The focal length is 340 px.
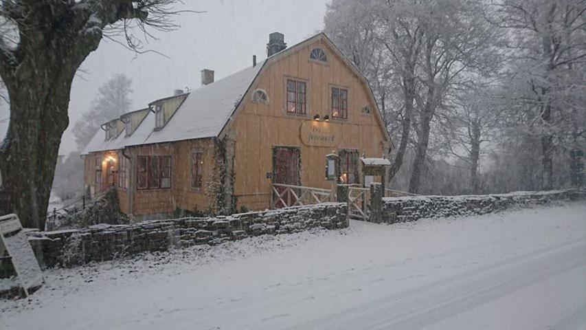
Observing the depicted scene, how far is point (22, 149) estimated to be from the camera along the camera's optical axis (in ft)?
20.7

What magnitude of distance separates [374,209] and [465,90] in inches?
480

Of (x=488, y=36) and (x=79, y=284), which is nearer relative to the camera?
(x=79, y=284)

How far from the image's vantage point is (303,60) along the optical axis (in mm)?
14180

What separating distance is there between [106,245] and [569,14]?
924 inches

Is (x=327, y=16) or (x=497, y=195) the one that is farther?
(x=327, y=16)

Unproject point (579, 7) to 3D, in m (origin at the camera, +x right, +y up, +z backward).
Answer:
(14.40, 7.89, -16.89)

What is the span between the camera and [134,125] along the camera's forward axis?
64.0 ft

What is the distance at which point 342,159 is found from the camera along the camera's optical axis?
49.9 ft

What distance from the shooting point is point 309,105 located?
47.2ft

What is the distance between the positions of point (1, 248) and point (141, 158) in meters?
9.77

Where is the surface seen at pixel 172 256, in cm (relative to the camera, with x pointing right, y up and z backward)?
(-252, -192, -704)

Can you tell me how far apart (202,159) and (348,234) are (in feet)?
22.2

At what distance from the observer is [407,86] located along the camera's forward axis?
65.6 ft

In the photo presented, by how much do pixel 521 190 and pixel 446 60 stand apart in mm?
10032

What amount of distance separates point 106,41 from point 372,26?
15762mm

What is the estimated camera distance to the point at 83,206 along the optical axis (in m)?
16.8

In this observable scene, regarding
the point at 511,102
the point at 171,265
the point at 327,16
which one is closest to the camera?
the point at 171,265

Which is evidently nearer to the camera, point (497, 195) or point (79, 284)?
point (79, 284)

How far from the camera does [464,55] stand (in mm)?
18750

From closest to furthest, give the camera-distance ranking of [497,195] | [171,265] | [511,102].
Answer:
[171,265]
[497,195]
[511,102]

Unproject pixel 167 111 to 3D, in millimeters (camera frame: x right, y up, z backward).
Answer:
(-6413, 2716, -17141)

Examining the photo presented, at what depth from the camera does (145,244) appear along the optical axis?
23.0 feet
